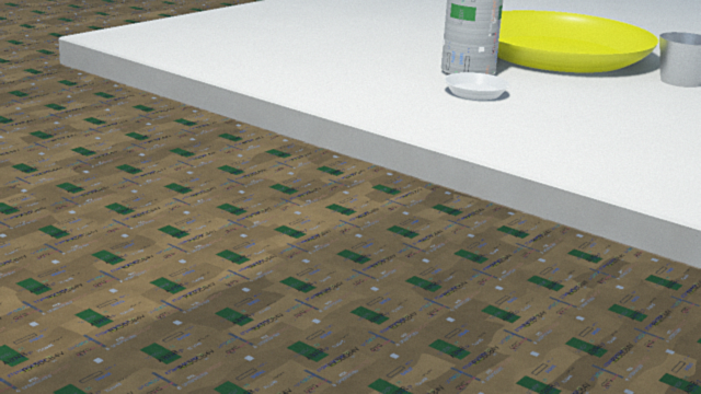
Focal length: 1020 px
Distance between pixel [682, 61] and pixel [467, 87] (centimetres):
21.7
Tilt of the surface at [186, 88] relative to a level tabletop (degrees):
90
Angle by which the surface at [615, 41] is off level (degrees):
35
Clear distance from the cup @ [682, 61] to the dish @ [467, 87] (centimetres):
17.2
